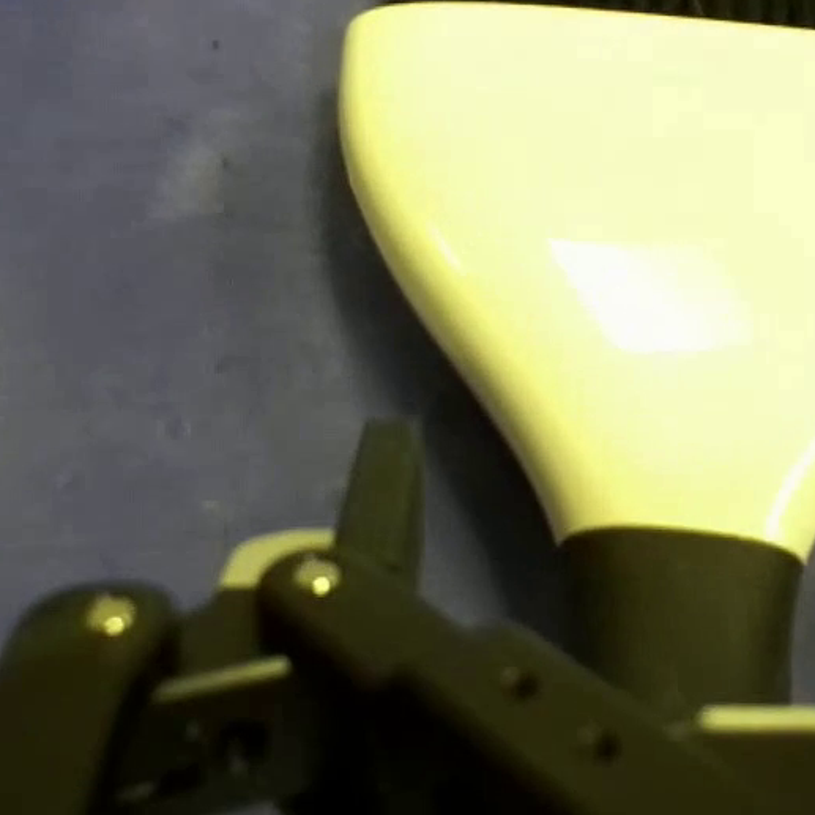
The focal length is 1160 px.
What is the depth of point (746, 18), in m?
0.264
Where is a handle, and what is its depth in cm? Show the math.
Pixel: (680, 591)
Edges: (574, 613), (790, 635)
Size in the image = √((790 − 574)² + (635 − 613)²) = 217 px
Physical size ≈ 3.1 cm
Depth = focal length × physical size / size in the image = 1160 × 3.1 / 217 = 16.6 cm
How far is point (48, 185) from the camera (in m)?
0.245
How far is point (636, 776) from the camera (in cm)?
8.1
